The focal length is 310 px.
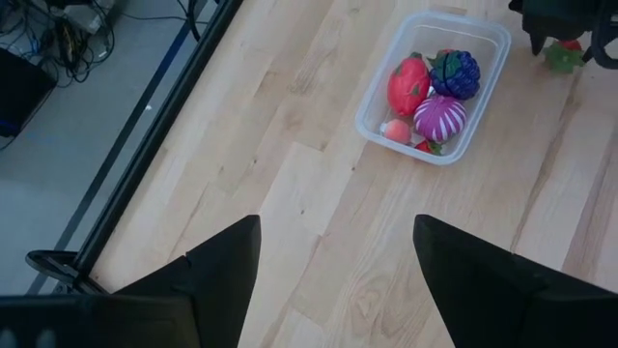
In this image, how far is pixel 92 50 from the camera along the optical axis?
1.992 metres

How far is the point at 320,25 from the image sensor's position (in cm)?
46.4

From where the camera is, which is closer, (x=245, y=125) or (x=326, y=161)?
(x=326, y=161)

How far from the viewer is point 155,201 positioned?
46.2 cm

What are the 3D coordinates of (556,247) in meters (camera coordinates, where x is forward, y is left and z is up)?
(0.311, -0.246, -0.071)

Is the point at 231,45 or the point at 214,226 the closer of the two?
the point at 214,226

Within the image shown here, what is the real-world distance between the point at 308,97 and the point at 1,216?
2.326 metres

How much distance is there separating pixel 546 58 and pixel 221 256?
44.1cm

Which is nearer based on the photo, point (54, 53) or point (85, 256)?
point (85, 256)

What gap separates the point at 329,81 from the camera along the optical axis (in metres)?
0.434

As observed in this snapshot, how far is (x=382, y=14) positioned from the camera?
43.9 centimetres

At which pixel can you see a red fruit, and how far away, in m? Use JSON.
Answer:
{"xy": [407, 85], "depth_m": 0.351}

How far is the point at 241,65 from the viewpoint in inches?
19.07

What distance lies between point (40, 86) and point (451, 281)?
8.894 feet

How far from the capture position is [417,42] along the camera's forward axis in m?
0.384

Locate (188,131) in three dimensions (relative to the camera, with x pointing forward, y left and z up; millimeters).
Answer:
(478, 188, 69)

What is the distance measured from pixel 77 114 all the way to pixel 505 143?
227.9 centimetres

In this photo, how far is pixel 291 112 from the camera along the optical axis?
438mm
